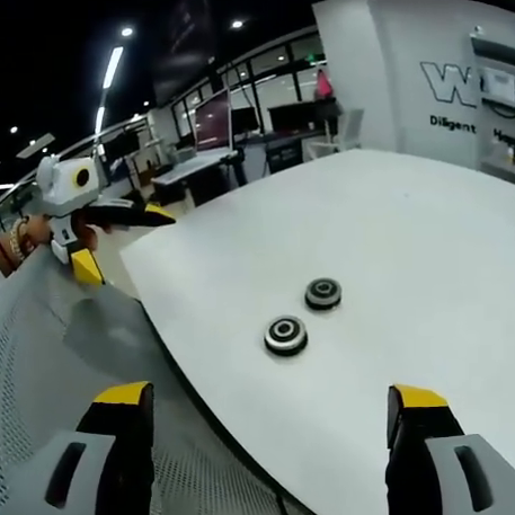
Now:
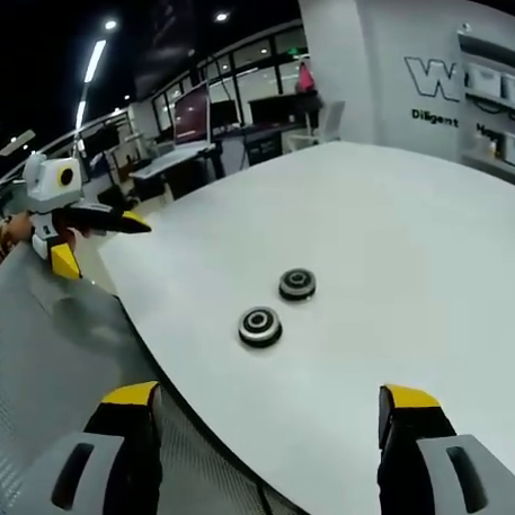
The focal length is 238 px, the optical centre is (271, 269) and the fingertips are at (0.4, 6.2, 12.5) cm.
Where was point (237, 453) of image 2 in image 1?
[256, 461]
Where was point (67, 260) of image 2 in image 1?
[88, 267]
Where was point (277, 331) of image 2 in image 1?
[303, 340]
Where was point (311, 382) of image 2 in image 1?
[336, 391]
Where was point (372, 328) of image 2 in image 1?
[396, 337]
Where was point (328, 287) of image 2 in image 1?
[353, 296]
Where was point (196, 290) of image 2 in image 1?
[220, 297]
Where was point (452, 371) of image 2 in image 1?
[471, 377]
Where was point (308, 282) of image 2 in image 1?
[334, 291]
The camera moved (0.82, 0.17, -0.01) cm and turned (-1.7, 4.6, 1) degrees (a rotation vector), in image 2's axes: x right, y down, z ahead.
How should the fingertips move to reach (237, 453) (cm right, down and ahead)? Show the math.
Match in image 1: (256, 461)
Lens distortion: too large to triangulate
Depth ~ 14.8 cm
Right of the camera ~ -2.7 cm
Down from the camera ~ 14.7 cm
From the fingertips = (right, down, depth) - fingertips = (-2.7, 14.7, 14.8) - (0.4, 6.2, 12.5) = (-3.1, 8.5, 2.3) cm
Would closing now pinch that exact spot? no
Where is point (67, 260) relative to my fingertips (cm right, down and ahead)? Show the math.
Match in image 1: (88, 267)
Lens distortion: too large to triangulate
Depth ~ 16.1 cm
Right of the camera ~ -19.0 cm
Down from the camera ~ -0.8 cm
From the fingertips = (right, down, depth) - fingertips = (-19.0, -0.8, 16.1) - (0.4, 6.2, 12.5) = (-19.4, -7.0, 3.6) cm
Would closing now pinch that exact spot? no
